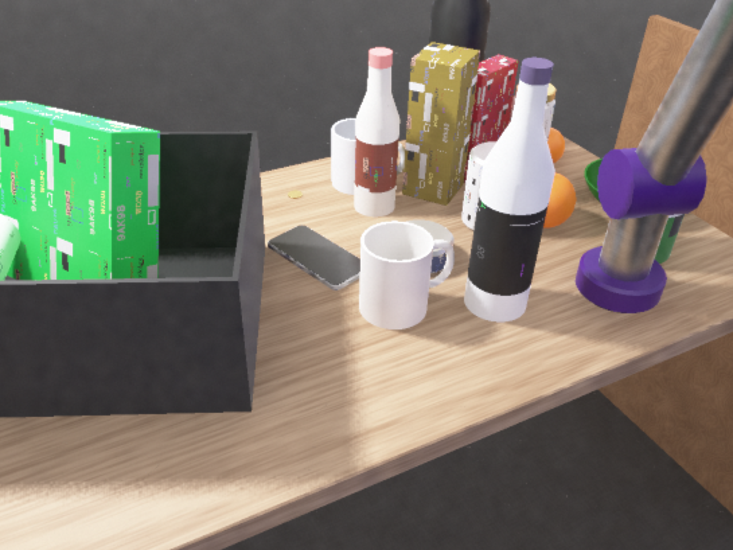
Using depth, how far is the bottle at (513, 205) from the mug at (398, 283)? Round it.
Going straight from the bottle at (513, 205) to the mug at (398, 283) covers 15 centimeters.
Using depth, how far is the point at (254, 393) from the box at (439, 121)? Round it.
Going straight from the point at (254, 393) to the box at (439, 121) covers 47 centimeters.
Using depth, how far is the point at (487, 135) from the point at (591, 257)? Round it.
Going straight from the point at (487, 135) to the point at (591, 257) covers 28 centimeters.
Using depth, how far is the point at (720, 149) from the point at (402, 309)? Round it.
Going straight from the point at (720, 149) to the point at (402, 309) covers 82 centimeters.
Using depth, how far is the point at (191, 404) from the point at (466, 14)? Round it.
Going straight from the point at (191, 404) to the point at (466, 14) covers 69 centimeters.
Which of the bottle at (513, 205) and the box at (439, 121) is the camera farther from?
Of the bottle at (513, 205) and the box at (439, 121), the more remote from the camera is the box.
